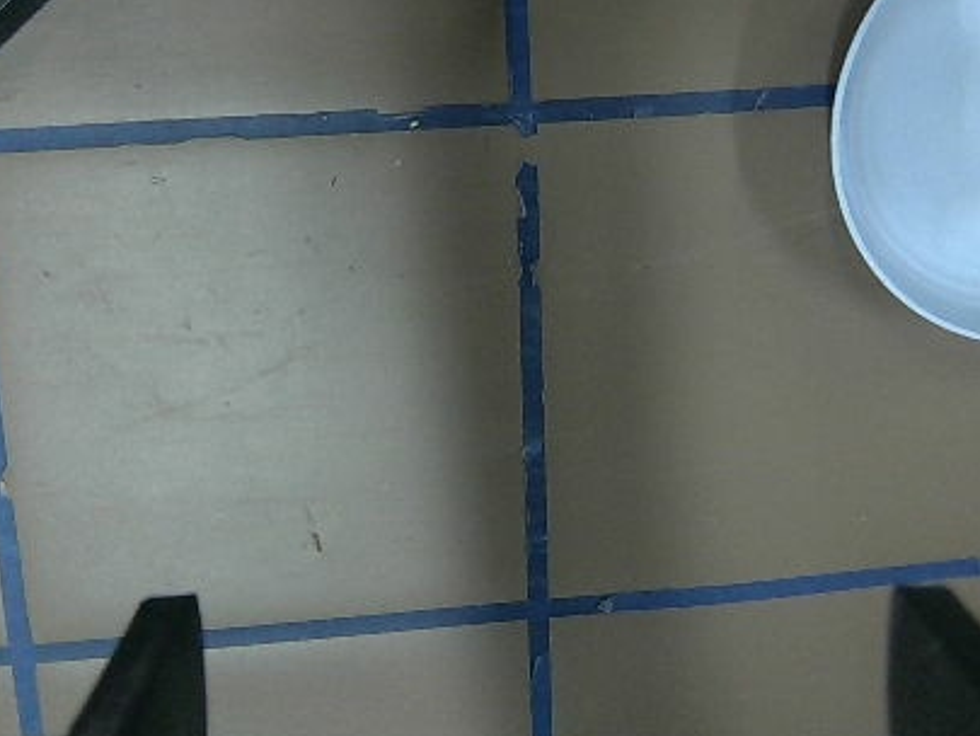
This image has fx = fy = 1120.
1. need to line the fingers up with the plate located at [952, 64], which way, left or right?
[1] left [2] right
[2] right
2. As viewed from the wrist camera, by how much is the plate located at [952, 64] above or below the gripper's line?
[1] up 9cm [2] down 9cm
[1] up 9cm
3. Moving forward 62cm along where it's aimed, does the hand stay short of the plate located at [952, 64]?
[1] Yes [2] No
[2] No
